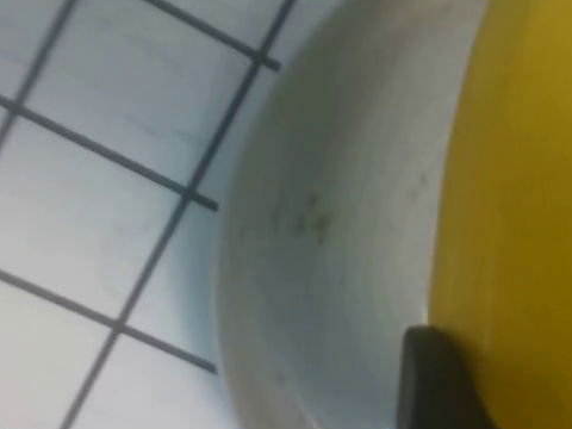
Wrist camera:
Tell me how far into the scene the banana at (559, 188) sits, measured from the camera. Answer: roughly 4.2 inches
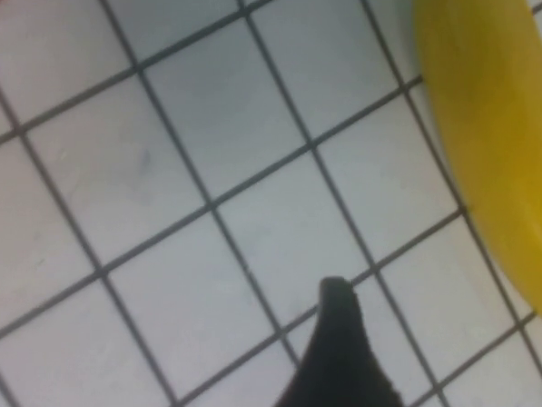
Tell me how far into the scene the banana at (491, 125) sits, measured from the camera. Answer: roughly 7.7 inches
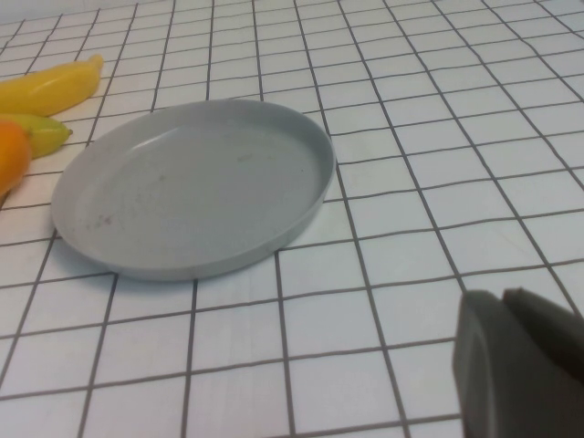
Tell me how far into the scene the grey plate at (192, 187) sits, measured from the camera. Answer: roughly 15.4 inches
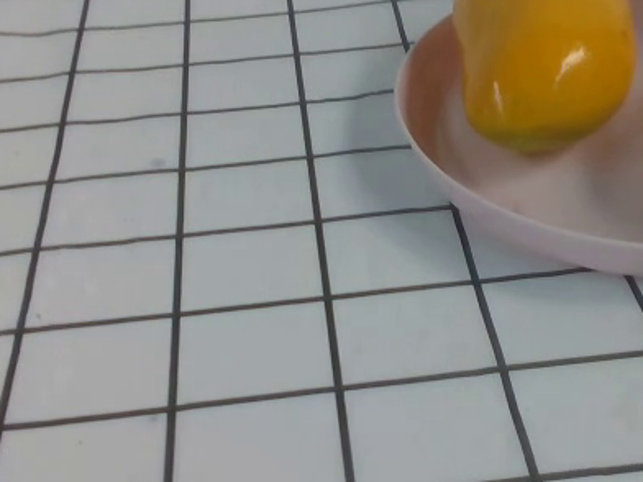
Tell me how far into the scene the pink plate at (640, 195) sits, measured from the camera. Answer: roughly 13.5 inches
